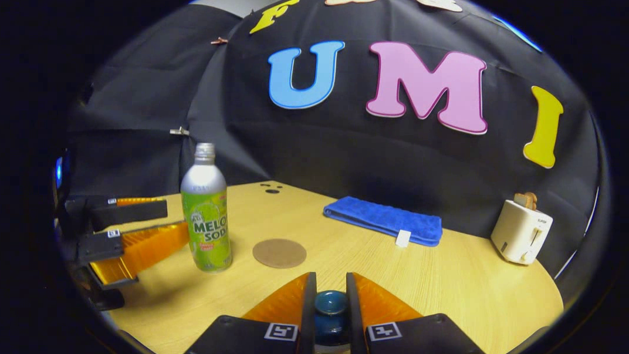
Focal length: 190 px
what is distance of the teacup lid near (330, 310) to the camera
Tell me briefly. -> The camera sees the teacup lid near (330, 310) at a depth of 84 millimetres.
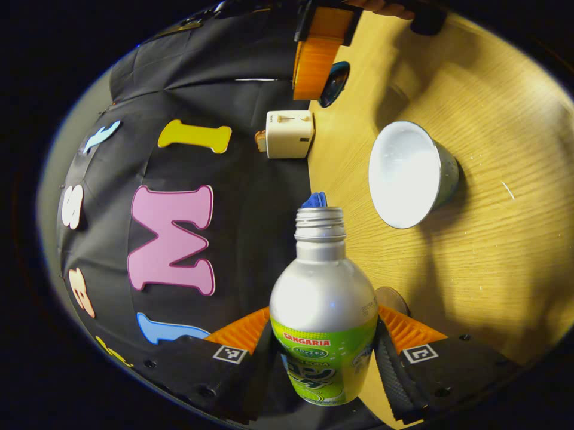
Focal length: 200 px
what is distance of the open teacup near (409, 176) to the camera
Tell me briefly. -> The camera sees the open teacup near (409, 176) at a depth of 122 millimetres.
